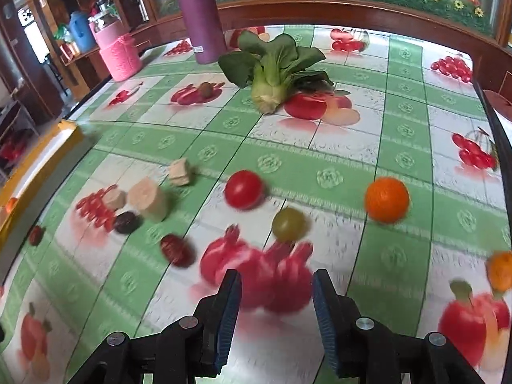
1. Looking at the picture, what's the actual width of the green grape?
About 0.025 m.
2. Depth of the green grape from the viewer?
About 0.171 m.
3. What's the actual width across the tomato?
About 0.033 m.
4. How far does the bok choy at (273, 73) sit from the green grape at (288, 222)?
About 0.185 m.
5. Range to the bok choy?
About 0.251 m.
